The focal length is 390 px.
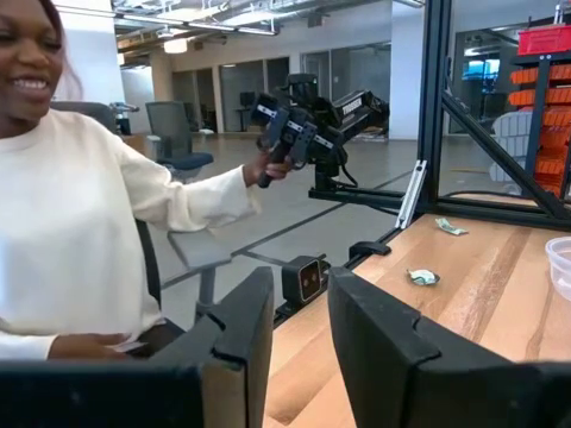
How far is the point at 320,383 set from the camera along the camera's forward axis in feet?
1.14

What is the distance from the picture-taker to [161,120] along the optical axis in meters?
3.30

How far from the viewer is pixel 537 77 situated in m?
2.19

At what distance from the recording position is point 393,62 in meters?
5.12

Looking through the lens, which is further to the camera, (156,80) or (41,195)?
(156,80)

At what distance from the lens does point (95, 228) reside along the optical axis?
0.57 m

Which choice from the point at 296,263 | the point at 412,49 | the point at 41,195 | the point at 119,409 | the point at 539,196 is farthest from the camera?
the point at 412,49

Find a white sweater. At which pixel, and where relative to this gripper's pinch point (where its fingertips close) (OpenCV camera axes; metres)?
[58,226], offset (-0.328, -0.001, 0.420)

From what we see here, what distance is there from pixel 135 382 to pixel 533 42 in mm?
2674

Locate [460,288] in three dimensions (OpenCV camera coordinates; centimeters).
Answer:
(22.1, 9.4, 50.0)

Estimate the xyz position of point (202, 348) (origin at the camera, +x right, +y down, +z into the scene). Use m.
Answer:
(-0.013, 0.022, 0.061)

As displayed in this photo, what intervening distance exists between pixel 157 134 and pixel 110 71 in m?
2.31

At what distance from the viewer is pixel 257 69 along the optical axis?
5187 mm

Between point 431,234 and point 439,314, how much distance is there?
261 mm

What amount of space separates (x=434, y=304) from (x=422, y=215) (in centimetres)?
34.7

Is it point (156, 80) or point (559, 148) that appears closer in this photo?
point (559, 148)

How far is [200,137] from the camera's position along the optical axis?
530.9 centimetres

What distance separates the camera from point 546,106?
2210 mm
